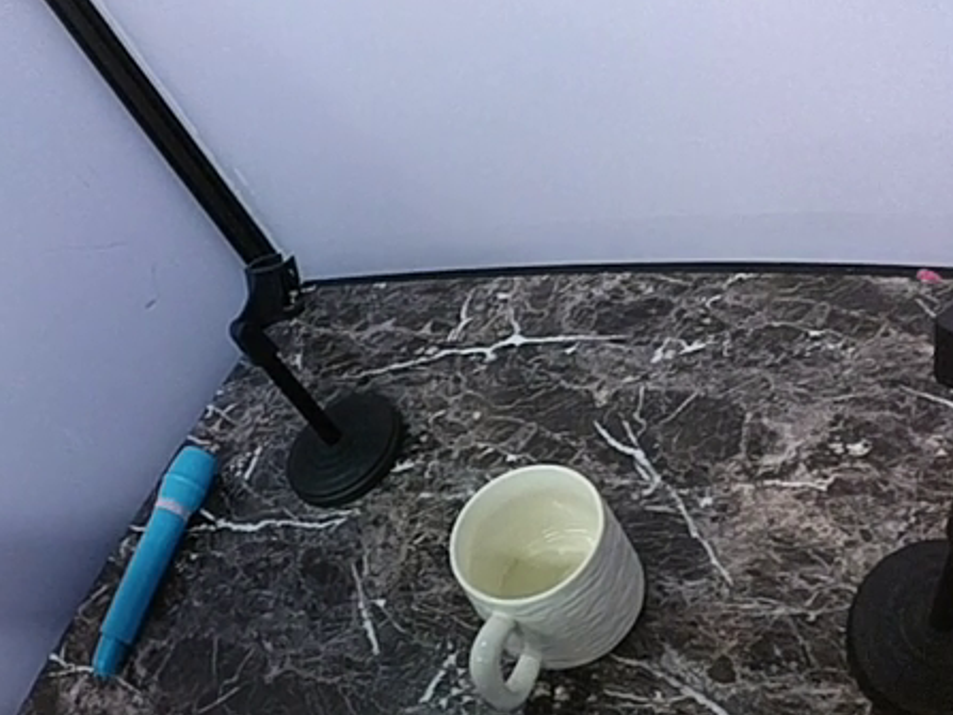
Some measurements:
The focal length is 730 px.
object width the white mug at (570, 592):
0.089 m.
distance between the white mug at (570, 592) and the stand at (934, 662):
0.203 m.
the white mug at (570, 592)/the blue microphone at (186, 485) closer to camera:
The white mug.
depth at the stand at (934, 662):
0.301 m.
